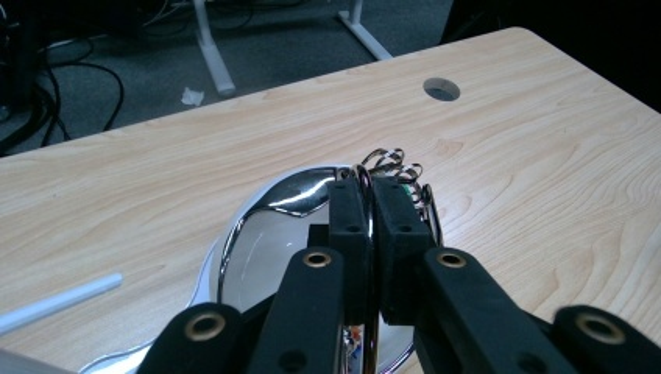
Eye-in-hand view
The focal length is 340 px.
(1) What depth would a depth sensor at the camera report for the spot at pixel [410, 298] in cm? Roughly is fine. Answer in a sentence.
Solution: The spot at pixel [410, 298] has a depth from the camera of 8 cm.
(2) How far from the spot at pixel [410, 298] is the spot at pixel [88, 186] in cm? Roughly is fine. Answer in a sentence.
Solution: In the real scene, the spot at pixel [88, 186] and the spot at pixel [410, 298] are separated by 34 cm, point to point.
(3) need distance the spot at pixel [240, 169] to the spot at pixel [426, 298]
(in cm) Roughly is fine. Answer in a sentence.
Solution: The distance separating the spot at pixel [240, 169] and the spot at pixel [426, 298] is roughly 29 cm.
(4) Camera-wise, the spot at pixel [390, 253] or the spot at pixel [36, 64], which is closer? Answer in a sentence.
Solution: Of the spot at pixel [390, 253] and the spot at pixel [36, 64], the lower depth value goes to the spot at pixel [390, 253].
